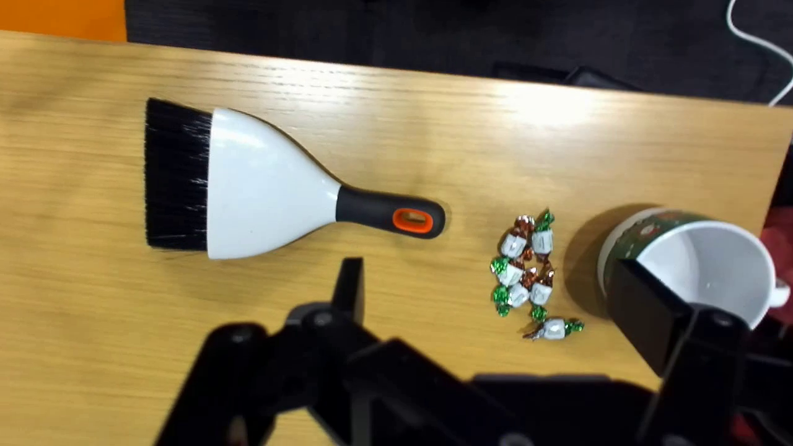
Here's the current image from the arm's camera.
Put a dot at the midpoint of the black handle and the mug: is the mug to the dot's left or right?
Right.

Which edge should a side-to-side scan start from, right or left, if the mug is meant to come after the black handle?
Left.

